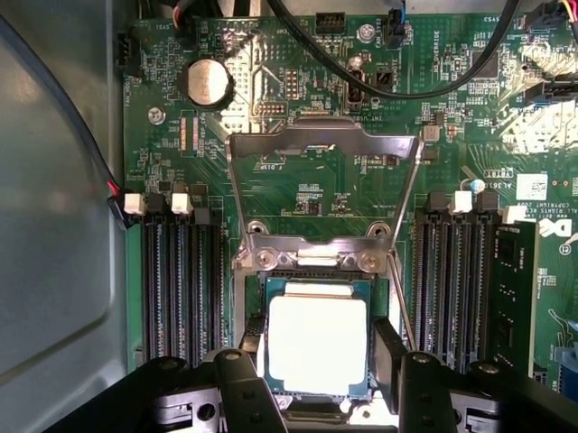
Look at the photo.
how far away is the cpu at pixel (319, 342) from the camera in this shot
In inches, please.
6.2 in.

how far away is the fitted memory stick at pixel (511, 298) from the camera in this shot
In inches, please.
5.5 in.

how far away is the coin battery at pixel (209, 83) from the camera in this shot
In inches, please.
6.2 in.

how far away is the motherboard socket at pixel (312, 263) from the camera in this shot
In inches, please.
6.2 in.

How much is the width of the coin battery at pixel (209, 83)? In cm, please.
Best guess: 2.3 cm.

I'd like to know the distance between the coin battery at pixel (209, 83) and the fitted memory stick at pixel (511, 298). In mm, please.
Straight line: 156 mm.

